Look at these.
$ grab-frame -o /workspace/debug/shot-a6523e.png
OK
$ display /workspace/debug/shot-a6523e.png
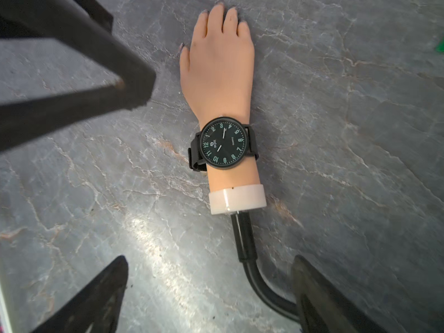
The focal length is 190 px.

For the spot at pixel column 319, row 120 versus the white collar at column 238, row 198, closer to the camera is the white collar at column 238, row 198.
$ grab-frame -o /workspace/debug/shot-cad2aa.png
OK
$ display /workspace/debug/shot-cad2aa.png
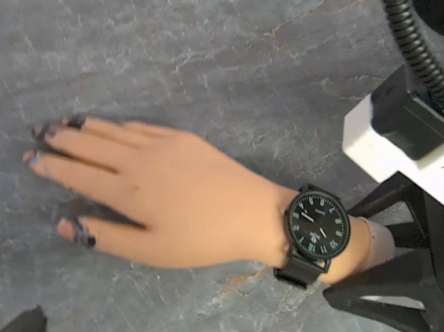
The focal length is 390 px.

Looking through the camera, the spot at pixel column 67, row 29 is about 32.4 centimeters away.
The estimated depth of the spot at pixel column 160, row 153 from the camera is 25.8 centimeters.
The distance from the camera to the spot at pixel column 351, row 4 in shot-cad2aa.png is 41.0 centimeters.
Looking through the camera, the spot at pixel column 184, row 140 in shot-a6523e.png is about 21.0 centimeters away.
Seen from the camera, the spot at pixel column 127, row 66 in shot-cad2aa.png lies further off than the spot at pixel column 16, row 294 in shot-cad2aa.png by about 6.6 centimeters.
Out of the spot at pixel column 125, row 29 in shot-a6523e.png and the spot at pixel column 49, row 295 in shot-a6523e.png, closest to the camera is the spot at pixel column 49, row 295 in shot-a6523e.png.
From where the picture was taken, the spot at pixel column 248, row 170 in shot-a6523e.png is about 15.3 centimeters away.
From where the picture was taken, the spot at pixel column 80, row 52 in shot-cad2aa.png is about 32.0 centimeters away.
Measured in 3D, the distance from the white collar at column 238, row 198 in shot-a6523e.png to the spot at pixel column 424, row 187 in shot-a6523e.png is 15.9 centimeters.
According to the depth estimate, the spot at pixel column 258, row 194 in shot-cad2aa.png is 24.9 centimeters from the camera.
